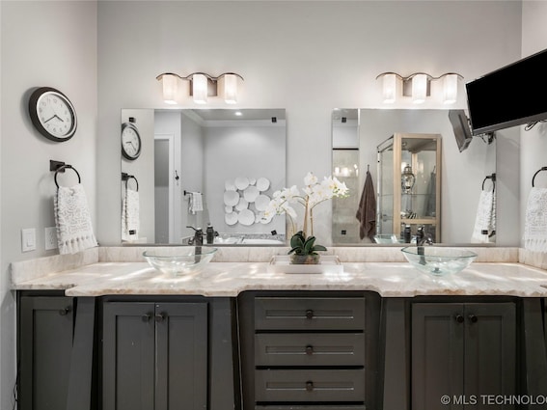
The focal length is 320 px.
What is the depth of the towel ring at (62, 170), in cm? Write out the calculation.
Opposite edges: (53, 177), (81, 177)
Actual size ≈ 16.4 cm
Size in the image = 81 − 53 = 28 px
Depth = focal length × actual size / size in the image = 320 × 16.4 / 28 = 187.4 cm
